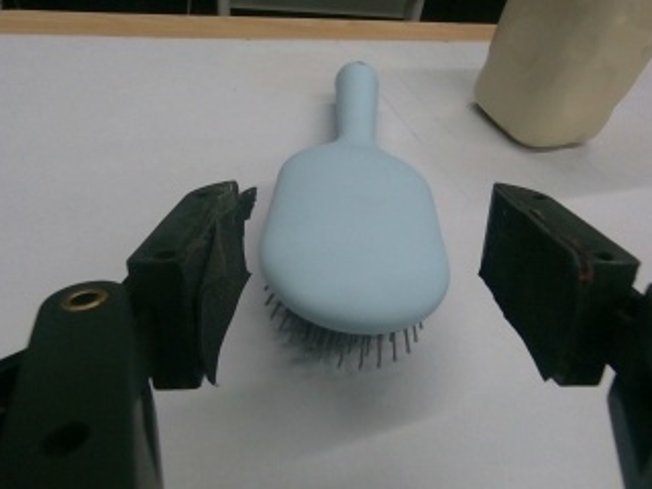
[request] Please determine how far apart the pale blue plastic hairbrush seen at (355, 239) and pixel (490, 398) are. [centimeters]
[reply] Somewhere around 8.6 cm.
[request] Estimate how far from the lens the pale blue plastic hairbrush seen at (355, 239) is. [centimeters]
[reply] 16.4 cm.
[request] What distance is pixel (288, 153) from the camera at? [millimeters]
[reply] The camera is 270 mm from pixel (288, 153).
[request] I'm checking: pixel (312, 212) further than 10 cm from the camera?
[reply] yes
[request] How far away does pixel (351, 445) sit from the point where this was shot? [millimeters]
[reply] 156 mm from the camera.
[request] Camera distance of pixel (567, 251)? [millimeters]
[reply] Around 79 mm.
